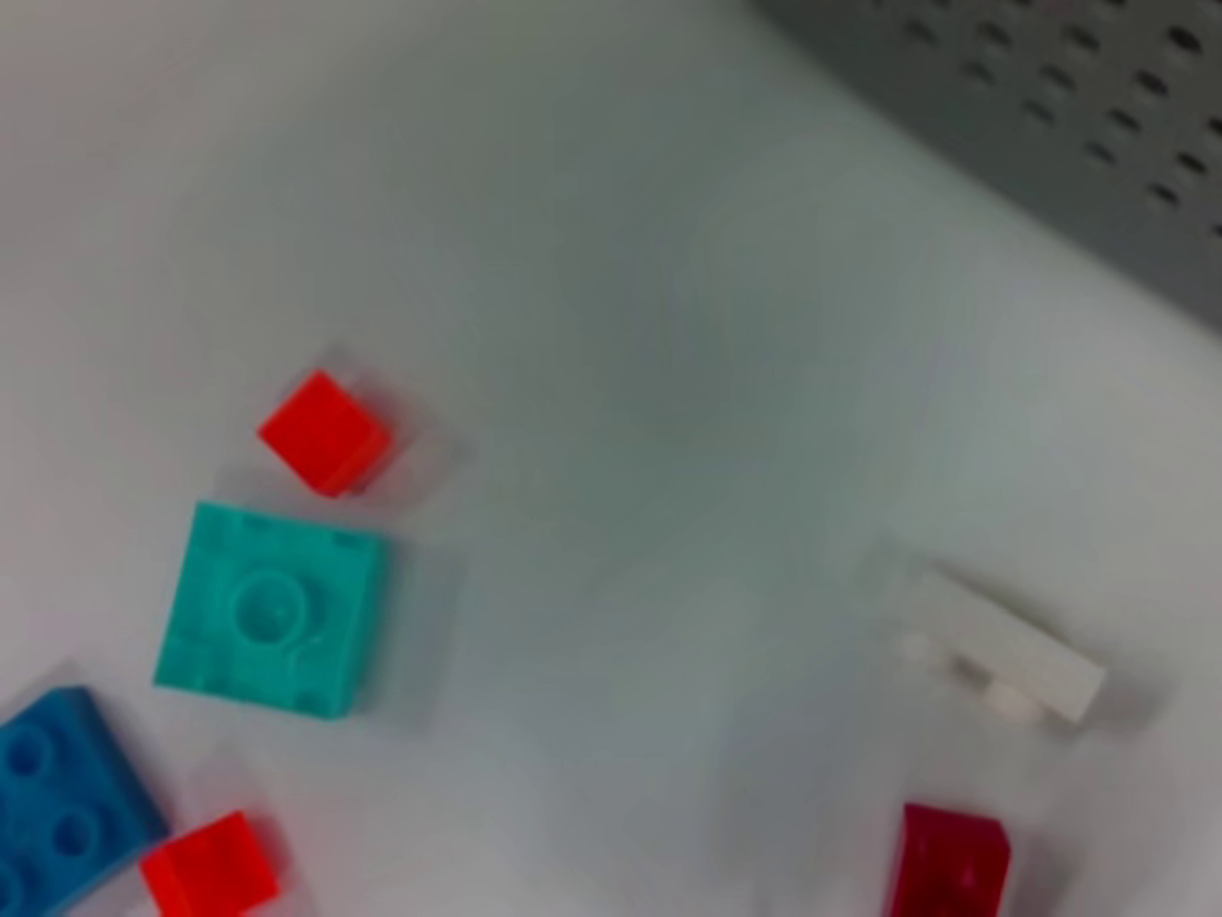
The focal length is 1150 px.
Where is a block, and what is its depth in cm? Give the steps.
Location: (949, 862)
Edge pixels: (895, 858), (1007, 878)
Apparent size = sqrt((1007 - 895)^2 + (878 - 858)^2) = 114 px
Physical size: about 1.7 cm
Distance from the camera = focal length * physical size / apparent size = 1150 * 1.7 / 114 = 17.1 cm
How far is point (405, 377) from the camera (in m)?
0.207
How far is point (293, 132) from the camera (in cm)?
21.6
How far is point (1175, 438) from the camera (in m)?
0.194
